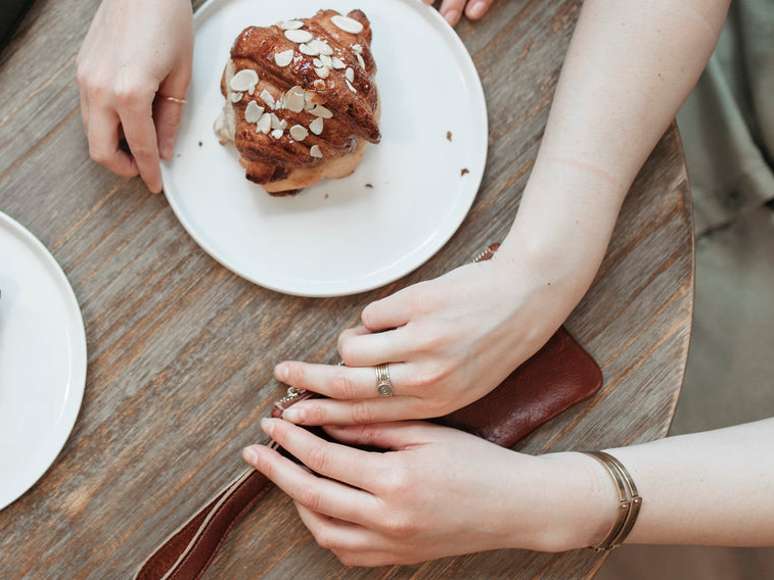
- how far away is the stacked bracelet near (624, 500) from the camera in this shot
- About 42.3 cm
- distance the brown leather clutch near (479, 419) and the stacked bracelet near (624, 500)
- About 8.5 cm
- How far off is the point at (592, 75) from whoever took this picture?
- About 44.0 cm
- what depth is the brown leather clutch at
- About 45.7 cm
- How far does the camera sit from the point at (456, 346)?
- About 42.4 cm
